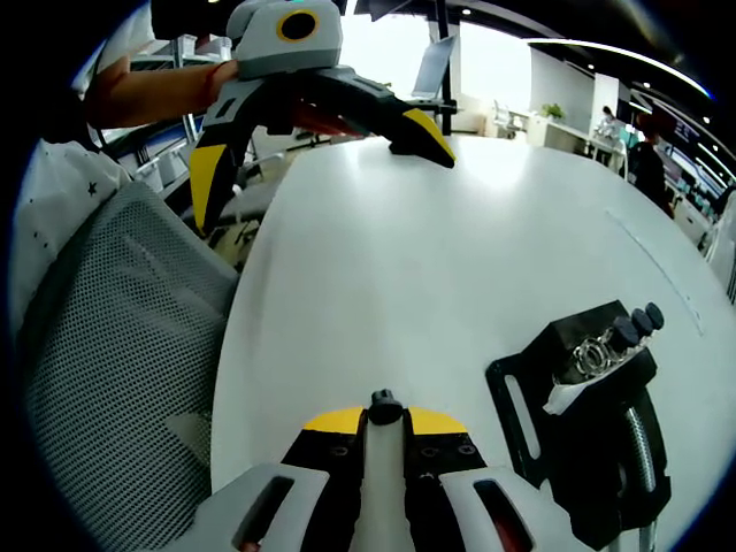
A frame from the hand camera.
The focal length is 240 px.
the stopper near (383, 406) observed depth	4.6 inches
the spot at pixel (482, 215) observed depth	10.3 inches
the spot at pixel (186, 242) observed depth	6.7 inches
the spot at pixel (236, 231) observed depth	68.3 inches
